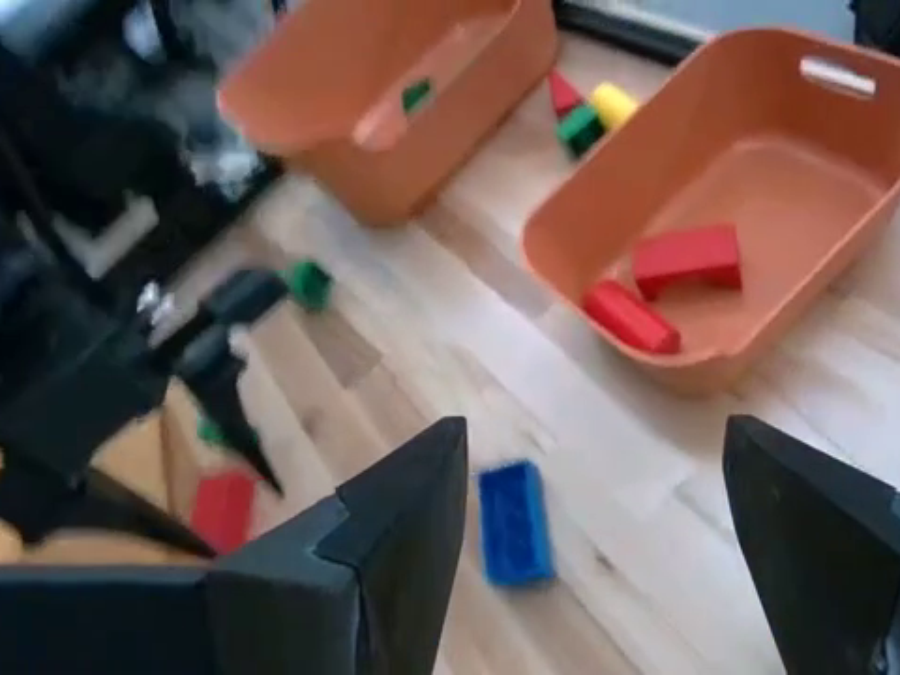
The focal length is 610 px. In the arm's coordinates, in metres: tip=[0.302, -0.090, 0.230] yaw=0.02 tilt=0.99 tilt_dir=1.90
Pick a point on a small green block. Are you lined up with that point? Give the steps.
Small green block: at (578, 130)
Going straight down, the gripper lands at: (759, 621)
Error right in the image ≈ -0.061 m
Error up in the image ≈ 0.331 m
Image right, in the arm's axes = (cos(yaw), sin(yaw)) = (cos(0.02), sin(0.02)) = (1.000, 0.020)
Image up, in the arm's axes = (-sin(yaw), cos(yaw)) = (-0.020, 1.000)
Move = error right × image right + error up × image up = -0.061 × (1.000, 0.020) + 0.331 × (-0.020, 1.000) = (-0.068, 0.330) m
New position = tip + move = (0.302, -0.090) + (-0.068, 0.330) = (0.234, 0.240) m
Distance to move = √((-0.068)² + 0.330²) = 0.337 m
Lined up (within 0.02 m)? 0.337 ≥ 0.02, so no
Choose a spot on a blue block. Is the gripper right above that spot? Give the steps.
Blue block: at (516, 546)
Going straight down, the gripper lands at: (759, 621)
Error right in the image ≈ -0.117 m
Error up in the image ≈ 0.041 m
Image right, in the arm's axes = (cos(yaw), sin(yaw)) = (cos(0.02), sin(0.02)) = (1.000, 0.020)
Image up, in the arm's axes = (-sin(yaw), cos(yaw)) = (-0.020, 1.000)
Move = error right × image right + error up × image up = -0.117 × (1.000, 0.020) + 0.041 × (-0.020, 1.000) = (-0.118, 0.039) m
New position = tip + move = (0.302, -0.090) + (-0.118, 0.039) = (0.184, -0.051) m
Distance to move = √((-0.118)² + 0.039²) = 0.124 m
Lined up (within 0.02 m)? 0.124 ≥ 0.02, so no
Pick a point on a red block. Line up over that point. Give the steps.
Red block: at (687, 254)
Going straight down, the gripper lands at: (759, 621)
Error right in the image ≈ 0.000 m
Error up in the image ≈ 0.195 m
Image right, in the arm's axes = (cos(yaw), sin(yaw)) = (cos(0.02), sin(0.02)) = (1.000, 0.020)
Image up, in the arm's axes = (-sin(yaw), cos(yaw)) = (-0.020, 1.000)
Move = error right × image right + error up × image up = 0.000 × (1.000, 0.020) + 0.195 × (-0.020, 1.000) = (-0.004, 0.195) m
New position = tip + move = (0.302, -0.090) + (-0.004, 0.195) = (0.298, 0.105) m
Distance to move = √((-0.004)² + 0.195²) = 0.195 m
Lined up already (within 0.02 m)? 0.195 ≥ 0.02, so no
